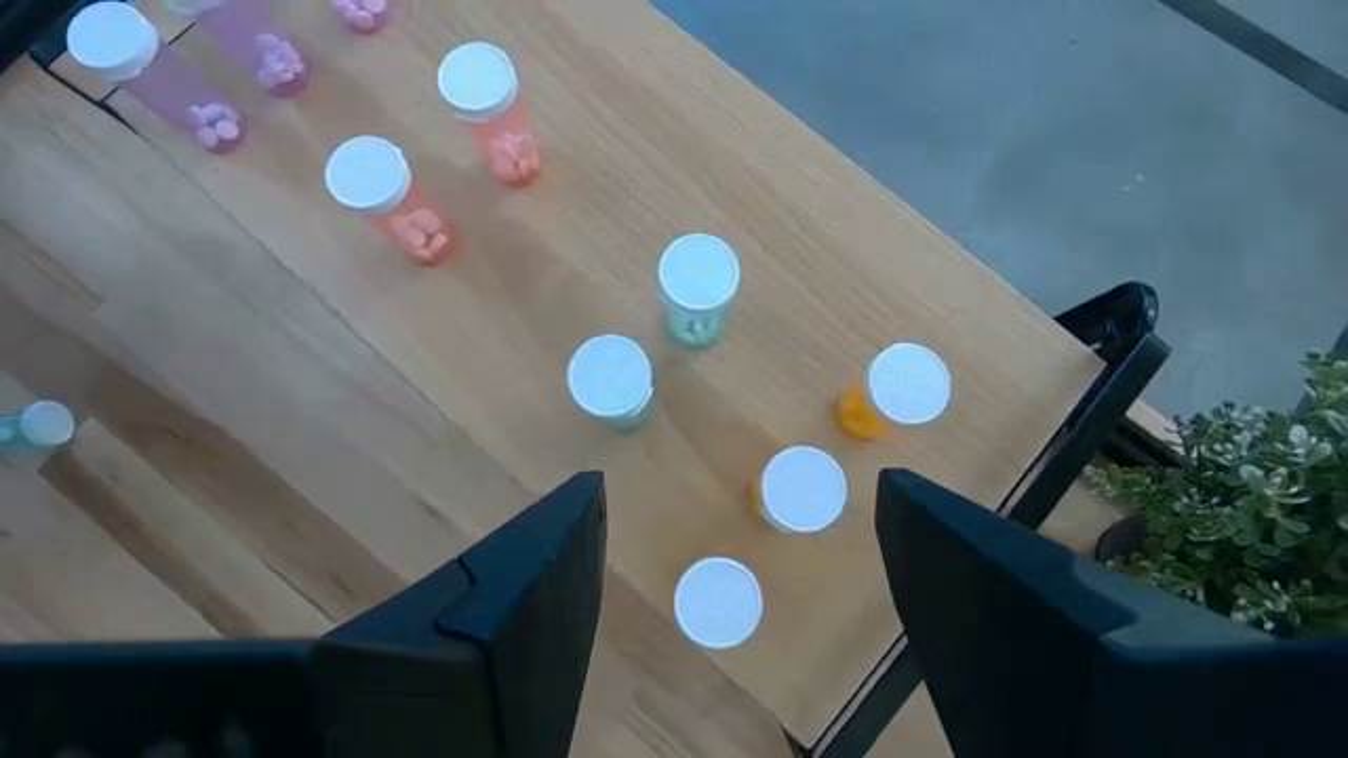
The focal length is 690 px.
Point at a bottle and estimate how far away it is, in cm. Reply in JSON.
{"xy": [479, 81], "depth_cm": 23.2}
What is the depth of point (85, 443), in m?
0.408
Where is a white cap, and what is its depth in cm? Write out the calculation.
Position in the image: (719, 596)
Edges: (718, 556), (718, 647)
Size in the image = 647 - 556 = 91 px
True size ≈ 2.6 cm
Depth = focal length * true size / size in the image = 690 * 2.6 / 91 = 19.7 cm
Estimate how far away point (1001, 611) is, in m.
0.072
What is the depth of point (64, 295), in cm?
42.4
